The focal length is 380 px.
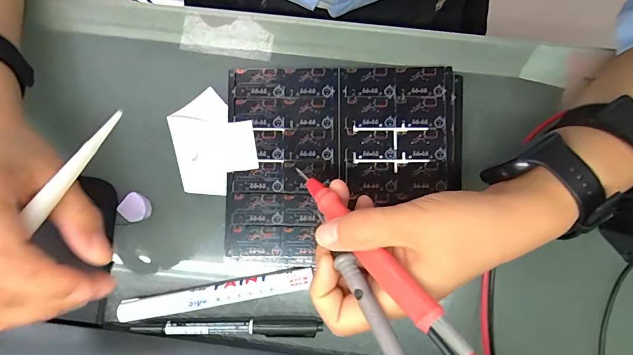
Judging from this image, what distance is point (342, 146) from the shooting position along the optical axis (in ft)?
0.950

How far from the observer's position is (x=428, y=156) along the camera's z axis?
287mm

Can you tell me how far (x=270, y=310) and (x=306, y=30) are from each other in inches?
8.86

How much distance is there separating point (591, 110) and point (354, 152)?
152 millimetres

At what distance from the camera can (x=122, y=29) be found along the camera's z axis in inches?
12.30

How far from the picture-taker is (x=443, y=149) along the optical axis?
0.287 m

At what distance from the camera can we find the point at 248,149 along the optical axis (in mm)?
289

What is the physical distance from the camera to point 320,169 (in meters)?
0.288

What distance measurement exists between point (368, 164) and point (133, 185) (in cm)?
18.3

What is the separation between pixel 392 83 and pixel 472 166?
0.092 meters

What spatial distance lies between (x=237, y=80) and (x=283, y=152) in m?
0.066

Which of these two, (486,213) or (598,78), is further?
(598,78)

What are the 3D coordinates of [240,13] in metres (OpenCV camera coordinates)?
(-0.061, -0.132, 0.310)

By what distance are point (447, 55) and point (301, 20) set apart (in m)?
0.124

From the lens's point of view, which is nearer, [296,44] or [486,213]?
[486,213]

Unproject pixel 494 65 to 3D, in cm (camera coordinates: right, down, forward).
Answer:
(14.5, -9.1, 31.2)

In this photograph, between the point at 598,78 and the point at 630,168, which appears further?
the point at 598,78

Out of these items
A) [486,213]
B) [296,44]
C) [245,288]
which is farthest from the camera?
[296,44]

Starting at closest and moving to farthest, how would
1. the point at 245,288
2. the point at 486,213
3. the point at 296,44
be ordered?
the point at 486,213 → the point at 245,288 → the point at 296,44

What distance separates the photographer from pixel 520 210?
20.9cm

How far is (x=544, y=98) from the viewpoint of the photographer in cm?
30.9

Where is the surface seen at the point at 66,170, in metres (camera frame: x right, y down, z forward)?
(-0.136, -0.004, 0.210)

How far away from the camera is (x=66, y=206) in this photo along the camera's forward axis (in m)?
0.203
